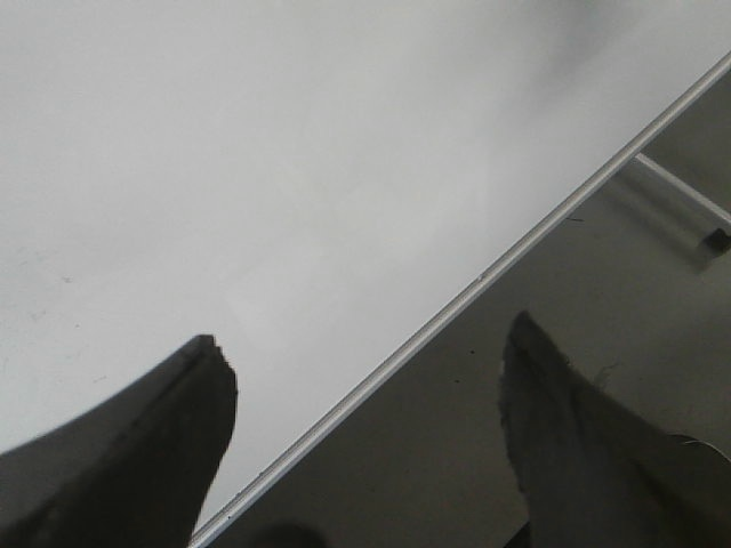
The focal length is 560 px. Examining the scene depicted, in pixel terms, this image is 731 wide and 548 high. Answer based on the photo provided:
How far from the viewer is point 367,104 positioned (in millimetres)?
380

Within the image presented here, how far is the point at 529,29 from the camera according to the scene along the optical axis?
42.3cm

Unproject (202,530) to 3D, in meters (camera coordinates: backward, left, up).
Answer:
(-0.437, 0.127, -0.218)

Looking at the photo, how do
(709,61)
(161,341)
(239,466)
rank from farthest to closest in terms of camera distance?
1. (709,61)
2. (239,466)
3. (161,341)

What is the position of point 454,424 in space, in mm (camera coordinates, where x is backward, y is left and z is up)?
(-1106, -172, -346)

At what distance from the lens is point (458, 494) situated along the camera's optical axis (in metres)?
1.05

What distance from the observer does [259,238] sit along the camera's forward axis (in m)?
0.38

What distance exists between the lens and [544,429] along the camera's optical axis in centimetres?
9.9

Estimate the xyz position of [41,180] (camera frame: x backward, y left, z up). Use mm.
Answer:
(-299, 172, 36)

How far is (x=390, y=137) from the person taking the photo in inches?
15.65

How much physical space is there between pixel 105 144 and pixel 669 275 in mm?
1182

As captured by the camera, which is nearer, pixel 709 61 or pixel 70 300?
pixel 70 300

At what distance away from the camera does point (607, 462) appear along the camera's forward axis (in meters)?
0.08

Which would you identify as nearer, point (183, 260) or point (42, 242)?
point (42, 242)

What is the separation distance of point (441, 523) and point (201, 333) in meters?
0.83

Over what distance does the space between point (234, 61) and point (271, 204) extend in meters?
0.09

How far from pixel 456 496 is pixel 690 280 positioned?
2.158ft

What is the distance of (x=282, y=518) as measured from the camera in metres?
1.06

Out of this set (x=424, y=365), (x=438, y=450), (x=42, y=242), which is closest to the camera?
(x=42, y=242)

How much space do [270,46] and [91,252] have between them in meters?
0.16

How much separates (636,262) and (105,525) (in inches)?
50.69

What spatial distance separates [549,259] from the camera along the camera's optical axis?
48.27 inches

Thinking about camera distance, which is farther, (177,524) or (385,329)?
(385,329)
